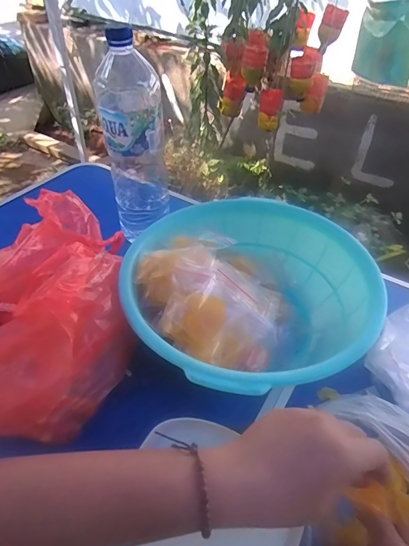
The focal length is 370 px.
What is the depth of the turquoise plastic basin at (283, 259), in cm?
47.8
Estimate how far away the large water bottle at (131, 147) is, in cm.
54.6
